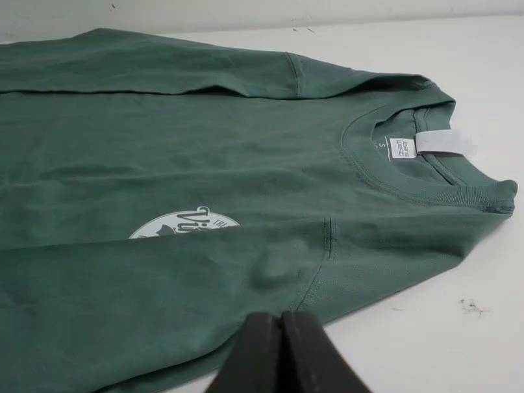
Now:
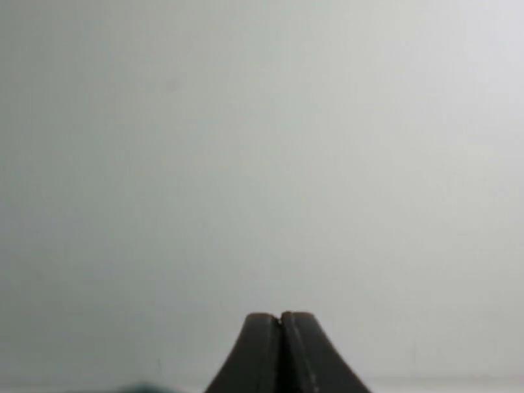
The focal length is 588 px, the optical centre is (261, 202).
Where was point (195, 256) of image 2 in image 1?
out of view
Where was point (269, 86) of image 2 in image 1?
out of view
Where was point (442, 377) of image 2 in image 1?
out of view
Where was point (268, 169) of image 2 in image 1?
out of view
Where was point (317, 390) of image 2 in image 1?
on the gripper
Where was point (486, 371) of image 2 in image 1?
out of view
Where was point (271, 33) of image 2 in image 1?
out of view
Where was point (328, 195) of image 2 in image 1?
out of view
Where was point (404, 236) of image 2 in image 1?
out of view
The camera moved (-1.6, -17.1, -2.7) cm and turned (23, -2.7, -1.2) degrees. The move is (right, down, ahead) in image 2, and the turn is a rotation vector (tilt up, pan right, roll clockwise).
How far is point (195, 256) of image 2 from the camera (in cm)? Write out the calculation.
Match in image 1: out of view, so can't triangulate
Depth by eye ≈ 72.2 cm
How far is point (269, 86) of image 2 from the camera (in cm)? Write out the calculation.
Match in image 1: out of view, so can't triangulate
Depth by eye ≈ 66.2 cm
